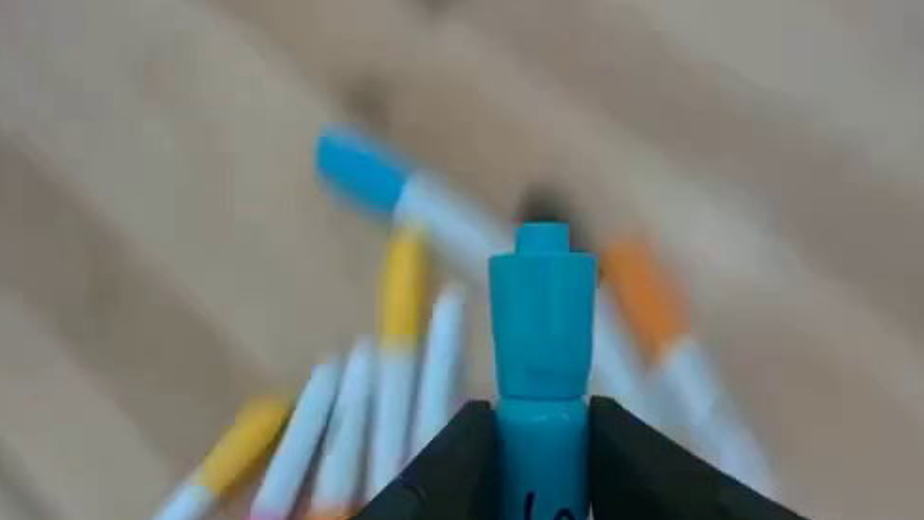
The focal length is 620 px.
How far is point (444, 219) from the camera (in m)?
0.19
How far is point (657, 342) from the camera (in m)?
0.17
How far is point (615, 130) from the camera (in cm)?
19.4
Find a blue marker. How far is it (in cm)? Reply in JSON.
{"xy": [543, 276], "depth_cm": 9.3}
